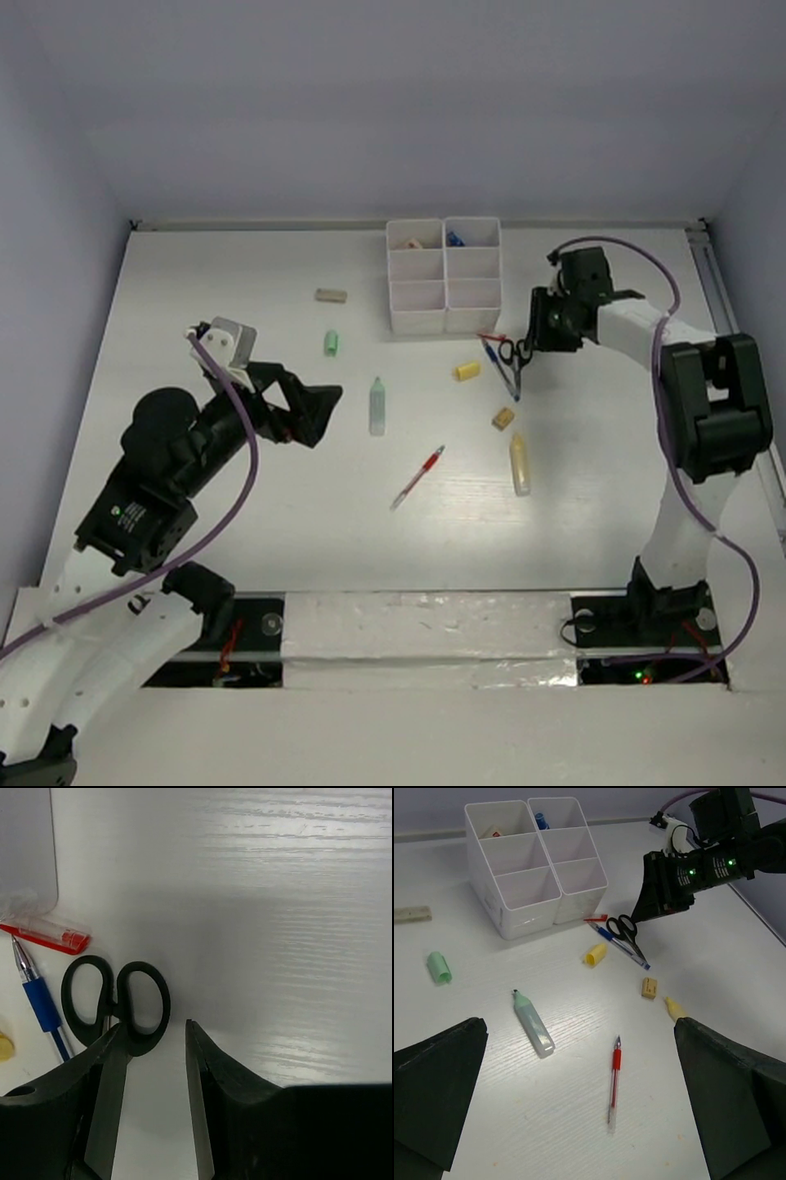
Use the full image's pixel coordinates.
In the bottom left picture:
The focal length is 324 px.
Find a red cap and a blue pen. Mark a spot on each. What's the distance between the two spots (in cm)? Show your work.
Red cap: at (43, 938), depth ~ 16.4 cm
Blue pen: at (39, 1004), depth ~ 17.3 cm
Offset across the image ~ 3.5 cm
Depth offset = 17.3 - 16.4 = 0.9 cm
Total distance = sqrt(offset across the image**2 + depth offset**2) = sqrt(3.5**2 + 0.9**2) = 3.6 cm
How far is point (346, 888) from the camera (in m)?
0.130
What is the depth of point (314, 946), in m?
0.140
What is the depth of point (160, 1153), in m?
0.196
